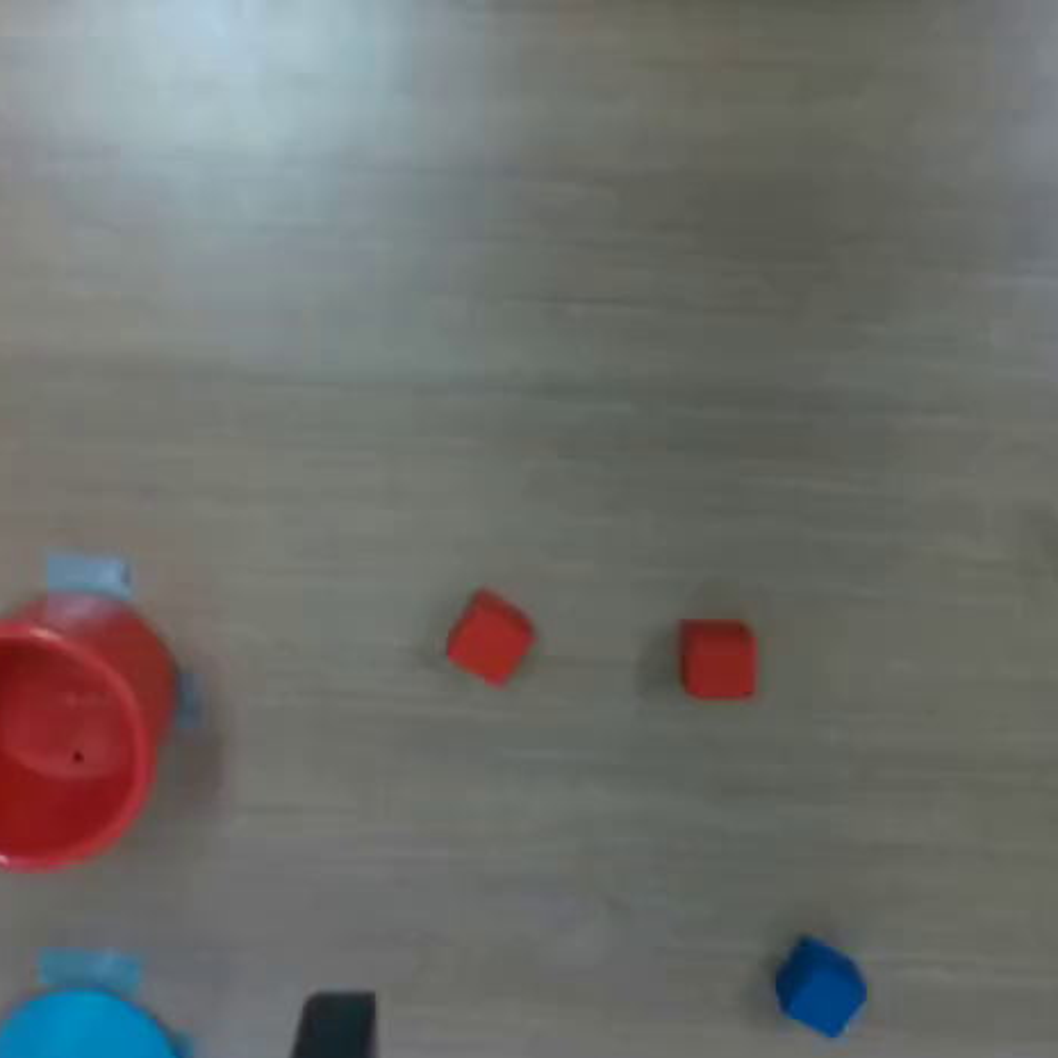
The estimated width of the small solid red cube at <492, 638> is 2.9 cm.
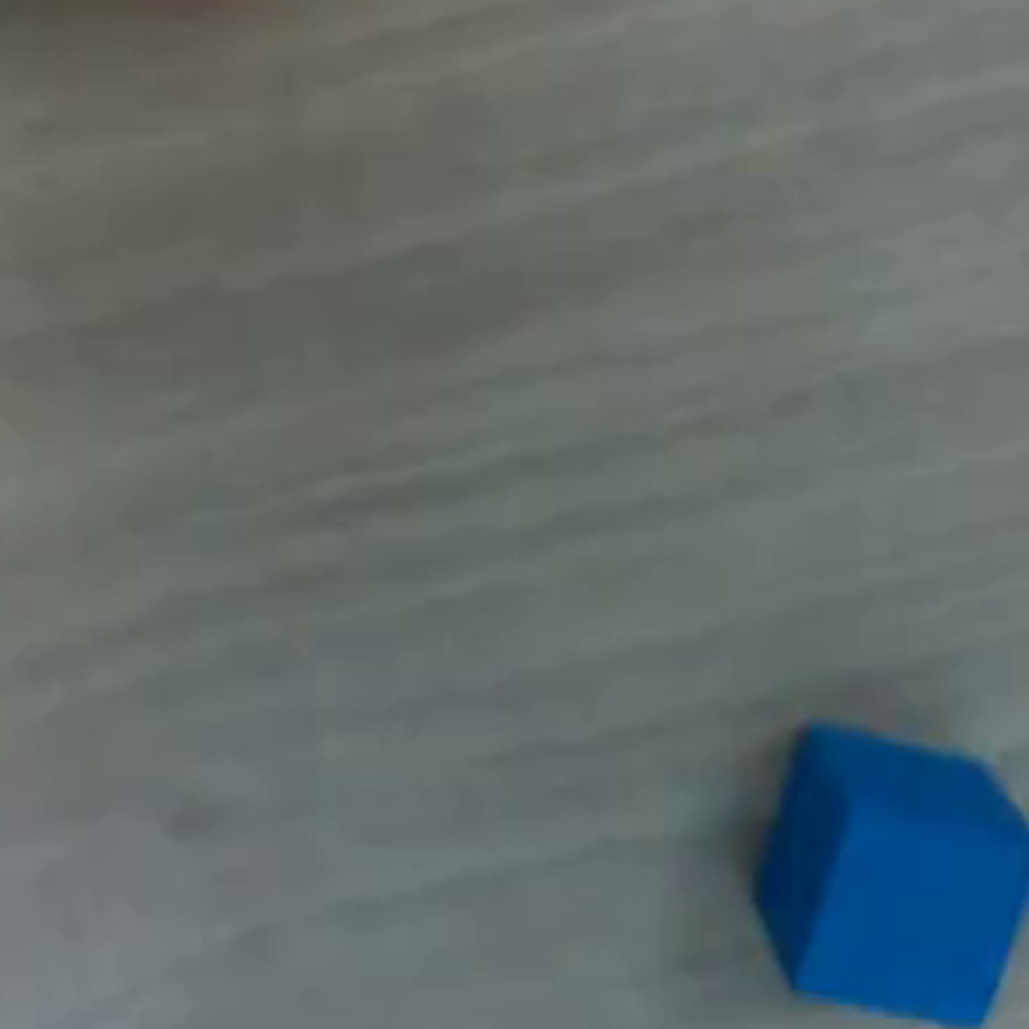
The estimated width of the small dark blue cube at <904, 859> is 3.3 cm.
